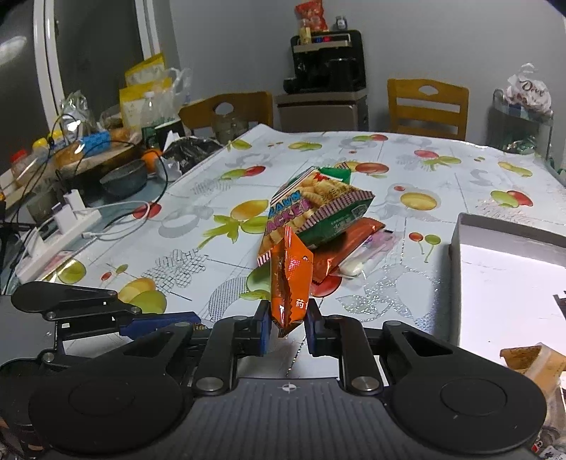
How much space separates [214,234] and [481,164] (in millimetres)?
536

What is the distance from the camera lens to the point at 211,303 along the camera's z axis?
24.1 centimetres

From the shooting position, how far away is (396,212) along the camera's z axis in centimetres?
32.2

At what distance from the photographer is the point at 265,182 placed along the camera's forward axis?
0.453 metres

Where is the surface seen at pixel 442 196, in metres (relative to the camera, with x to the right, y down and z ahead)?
(0.228, -0.068, 0.340)

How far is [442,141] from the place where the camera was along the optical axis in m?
0.554

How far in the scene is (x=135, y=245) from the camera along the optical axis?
1.146 feet

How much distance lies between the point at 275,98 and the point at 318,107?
0.242m

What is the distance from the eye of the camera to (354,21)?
1024mm

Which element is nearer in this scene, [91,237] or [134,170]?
[91,237]

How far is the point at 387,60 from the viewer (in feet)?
3.600

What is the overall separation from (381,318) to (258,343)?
0.141m

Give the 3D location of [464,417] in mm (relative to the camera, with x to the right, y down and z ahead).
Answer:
(37, 37, 37)

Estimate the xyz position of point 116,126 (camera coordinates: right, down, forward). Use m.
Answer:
(-0.650, -0.443, 0.777)

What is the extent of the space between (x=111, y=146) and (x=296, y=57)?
3.672ft

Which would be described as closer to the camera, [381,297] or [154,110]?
[381,297]

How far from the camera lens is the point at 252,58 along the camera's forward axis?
1375 millimetres

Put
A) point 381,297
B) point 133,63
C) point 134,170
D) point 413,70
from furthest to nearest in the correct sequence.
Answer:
point 413,70, point 133,63, point 134,170, point 381,297

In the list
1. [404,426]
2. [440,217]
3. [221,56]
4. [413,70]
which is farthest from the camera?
[221,56]

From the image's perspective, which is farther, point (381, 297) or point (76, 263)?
point (76, 263)

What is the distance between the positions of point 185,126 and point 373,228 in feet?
2.963

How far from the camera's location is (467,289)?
19.7 centimetres

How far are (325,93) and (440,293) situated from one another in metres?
1.137
